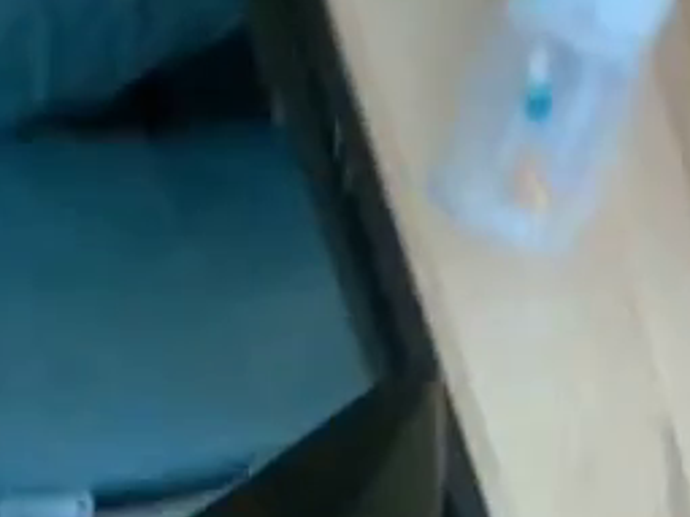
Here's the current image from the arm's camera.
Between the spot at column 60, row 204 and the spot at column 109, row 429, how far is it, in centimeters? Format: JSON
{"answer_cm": 8.0}

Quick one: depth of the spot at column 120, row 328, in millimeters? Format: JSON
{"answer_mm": 329}

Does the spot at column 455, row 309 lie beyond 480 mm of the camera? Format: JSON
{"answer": false}

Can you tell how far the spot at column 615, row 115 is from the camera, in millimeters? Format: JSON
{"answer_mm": 190}

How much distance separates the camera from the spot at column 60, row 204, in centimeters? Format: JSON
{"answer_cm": 33.3}

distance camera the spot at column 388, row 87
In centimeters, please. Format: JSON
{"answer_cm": 21.4}

